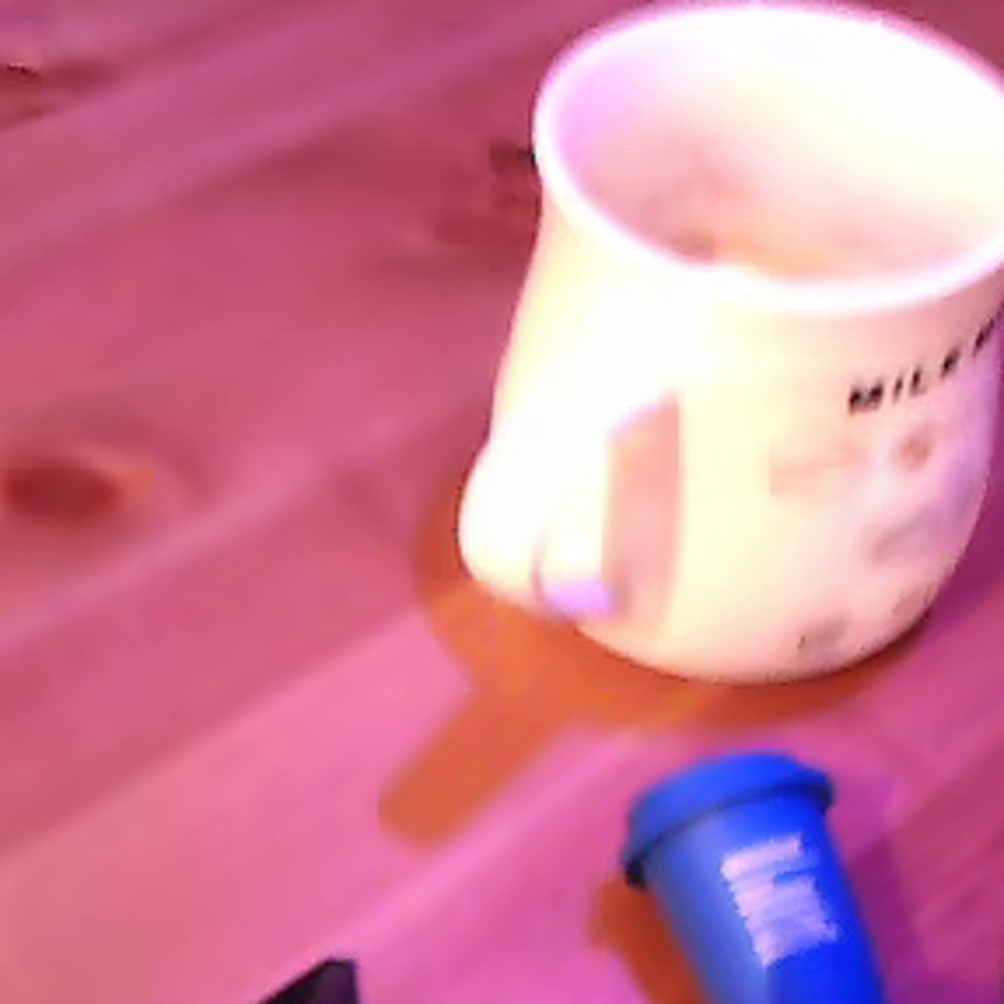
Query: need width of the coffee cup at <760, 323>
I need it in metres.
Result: The breadth of the coffee cup at <760, 323> is about 0.081 meters.
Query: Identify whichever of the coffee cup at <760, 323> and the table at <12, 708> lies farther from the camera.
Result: In this photo, of the coffee cup at <760, 323> and the table at <12, 708>, the more distant one is the table.
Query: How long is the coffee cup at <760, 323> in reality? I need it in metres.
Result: Tip to tip, the coffee cup at <760, 323> measures about 0.119 meters.
